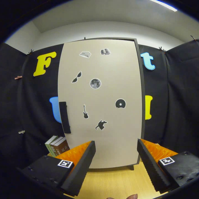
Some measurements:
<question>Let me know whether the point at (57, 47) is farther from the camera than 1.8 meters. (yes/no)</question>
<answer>No</answer>
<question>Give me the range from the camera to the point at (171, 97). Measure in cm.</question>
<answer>Approx. 102.0 centimeters</answer>
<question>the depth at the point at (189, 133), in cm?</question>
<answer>Approx. 57.0 centimeters</answer>
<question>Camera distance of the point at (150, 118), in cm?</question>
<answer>Approx. 109.3 centimeters</answer>
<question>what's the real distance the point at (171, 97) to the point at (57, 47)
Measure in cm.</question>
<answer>Approx. 171.3 centimeters</answer>
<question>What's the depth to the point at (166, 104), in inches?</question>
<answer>Approx. 42.5 inches</answer>
